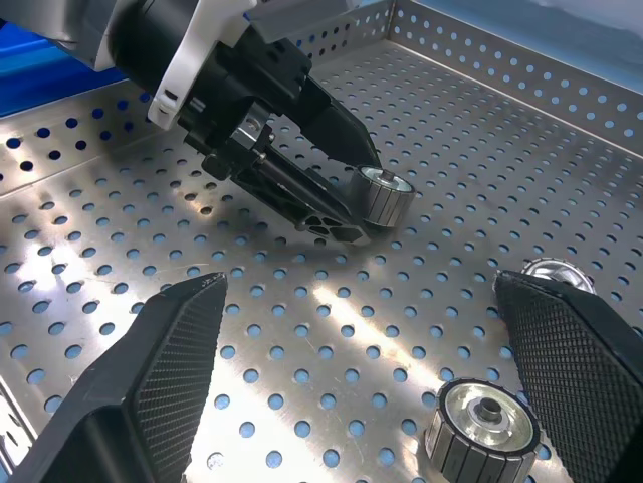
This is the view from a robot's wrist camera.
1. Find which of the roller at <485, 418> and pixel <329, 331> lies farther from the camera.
Pixel <329, 331>.
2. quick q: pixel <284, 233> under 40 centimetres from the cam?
Yes.
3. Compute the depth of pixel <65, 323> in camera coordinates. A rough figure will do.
About 18 centimetres.
